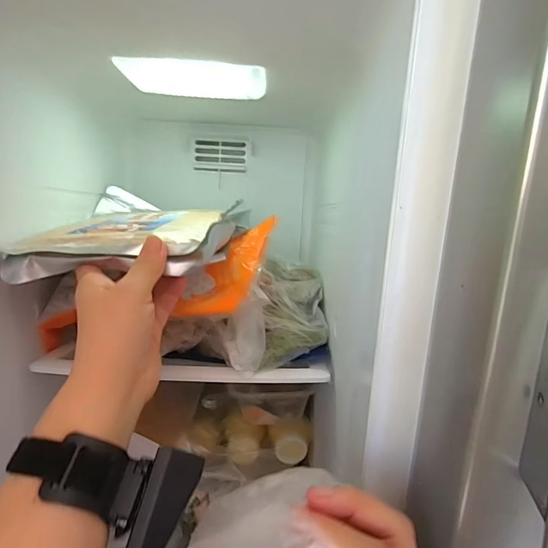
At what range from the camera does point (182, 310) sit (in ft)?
1.138

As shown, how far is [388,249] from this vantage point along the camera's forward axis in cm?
24.3

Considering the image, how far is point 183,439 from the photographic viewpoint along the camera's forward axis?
0.474 metres

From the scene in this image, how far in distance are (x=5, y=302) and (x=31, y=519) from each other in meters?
0.230

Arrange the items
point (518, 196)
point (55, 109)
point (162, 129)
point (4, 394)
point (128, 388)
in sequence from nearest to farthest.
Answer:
point (518, 196) < point (128, 388) < point (4, 394) < point (55, 109) < point (162, 129)

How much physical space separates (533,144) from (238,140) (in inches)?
20.50

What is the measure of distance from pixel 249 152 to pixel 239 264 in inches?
11.91

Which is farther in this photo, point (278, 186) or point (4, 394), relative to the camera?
point (278, 186)

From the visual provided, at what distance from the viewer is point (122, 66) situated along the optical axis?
40.8 cm

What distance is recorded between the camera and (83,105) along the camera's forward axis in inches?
19.30

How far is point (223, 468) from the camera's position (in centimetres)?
47.5

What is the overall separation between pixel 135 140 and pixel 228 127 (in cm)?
14.1

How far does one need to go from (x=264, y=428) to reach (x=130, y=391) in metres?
0.322

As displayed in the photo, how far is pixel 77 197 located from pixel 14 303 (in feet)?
0.621

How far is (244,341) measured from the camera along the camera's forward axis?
0.381 m

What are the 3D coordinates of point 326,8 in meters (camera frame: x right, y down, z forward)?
(0.040, -0.203, 0.332)

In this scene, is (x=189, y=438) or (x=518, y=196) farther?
(x=189, y=438)

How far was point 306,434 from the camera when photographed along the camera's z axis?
0.515 meters

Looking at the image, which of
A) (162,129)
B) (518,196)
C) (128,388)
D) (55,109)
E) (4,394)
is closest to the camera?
(518,196)

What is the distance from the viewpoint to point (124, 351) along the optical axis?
0.814 ft

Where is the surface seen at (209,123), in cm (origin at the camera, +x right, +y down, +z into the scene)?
(-9.8, -22.4, 63.3)

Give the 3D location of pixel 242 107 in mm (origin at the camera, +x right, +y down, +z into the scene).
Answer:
(-48, -242, 618)

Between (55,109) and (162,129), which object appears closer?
(55,109)
